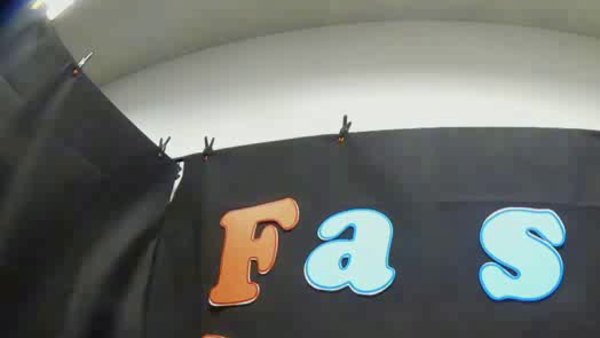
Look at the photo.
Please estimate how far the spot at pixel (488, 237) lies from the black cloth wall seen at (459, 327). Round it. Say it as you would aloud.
twenty-two centimetres

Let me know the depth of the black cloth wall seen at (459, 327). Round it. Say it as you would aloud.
sixty centimetres

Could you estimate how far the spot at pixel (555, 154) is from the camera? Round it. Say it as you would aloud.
seventy-three centimetres

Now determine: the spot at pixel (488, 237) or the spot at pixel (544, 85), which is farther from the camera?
the spot at pixel (544, 85)

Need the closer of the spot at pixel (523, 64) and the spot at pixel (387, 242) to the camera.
the spot at pixel (387, 242)

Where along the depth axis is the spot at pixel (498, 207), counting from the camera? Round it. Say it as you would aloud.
seventy-one centimetres

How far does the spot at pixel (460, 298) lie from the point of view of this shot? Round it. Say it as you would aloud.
sixty-three centimetres

